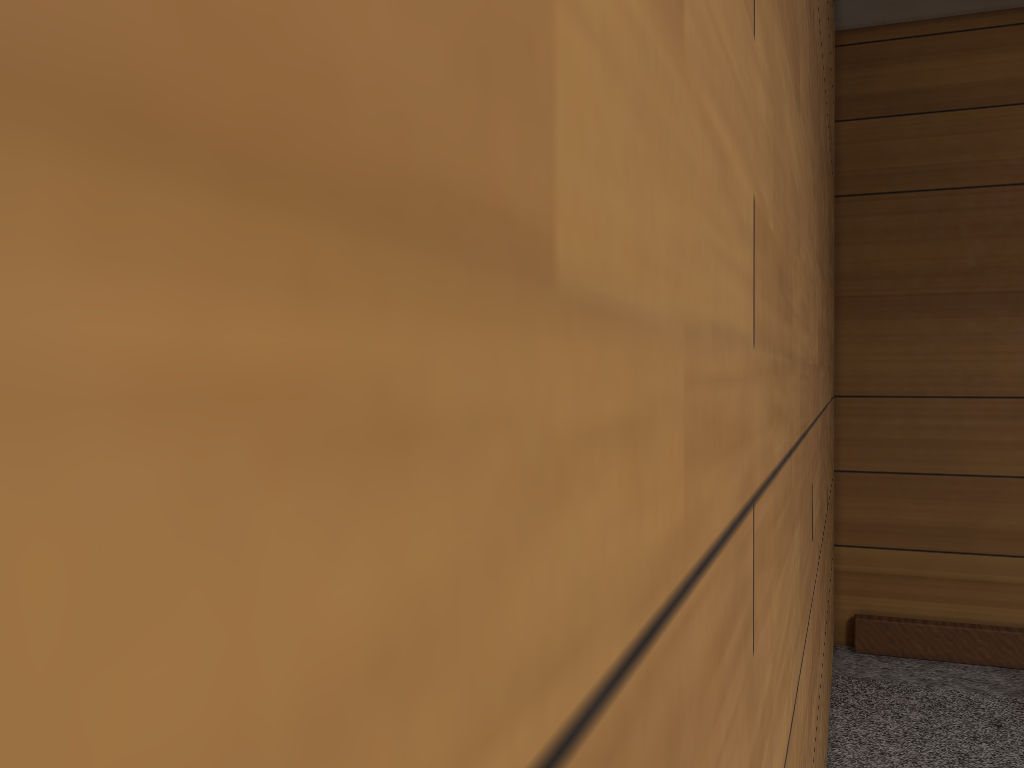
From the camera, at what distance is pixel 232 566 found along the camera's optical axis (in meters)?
0.119

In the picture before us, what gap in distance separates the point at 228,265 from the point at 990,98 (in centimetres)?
512.8

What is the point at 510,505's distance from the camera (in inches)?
8.55

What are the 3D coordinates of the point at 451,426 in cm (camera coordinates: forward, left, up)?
(18.5, 1.2, -0.9)

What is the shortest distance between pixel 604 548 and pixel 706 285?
25.3 cm

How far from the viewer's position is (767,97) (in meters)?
0.888

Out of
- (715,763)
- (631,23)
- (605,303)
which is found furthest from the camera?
(715,763)

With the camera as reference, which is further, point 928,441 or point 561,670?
point 928,441

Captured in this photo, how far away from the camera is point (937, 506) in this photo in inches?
178.49

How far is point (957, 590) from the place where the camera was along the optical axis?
14.780 feet

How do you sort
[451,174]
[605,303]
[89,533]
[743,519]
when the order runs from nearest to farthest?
[89,533] → [451,174] → [605,303] → [743,519]

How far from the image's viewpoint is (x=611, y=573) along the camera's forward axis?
0.309 metres

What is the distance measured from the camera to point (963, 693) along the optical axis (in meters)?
3.989

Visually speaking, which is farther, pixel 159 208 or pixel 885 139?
pixel 885 139

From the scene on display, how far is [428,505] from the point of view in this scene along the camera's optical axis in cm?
17.5

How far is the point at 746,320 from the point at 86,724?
2.175 ft

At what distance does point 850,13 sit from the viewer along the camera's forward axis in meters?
4.460

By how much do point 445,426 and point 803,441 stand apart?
4.960 ft

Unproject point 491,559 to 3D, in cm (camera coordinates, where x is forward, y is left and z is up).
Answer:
(20.6, 0.5, -4.0)

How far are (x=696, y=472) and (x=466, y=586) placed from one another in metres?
0.308

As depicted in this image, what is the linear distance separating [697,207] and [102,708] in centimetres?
43.0

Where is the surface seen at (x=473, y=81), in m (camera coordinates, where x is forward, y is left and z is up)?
(0.195, 0.008, 0.066)

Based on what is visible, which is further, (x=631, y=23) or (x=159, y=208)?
(x=631, y=23)
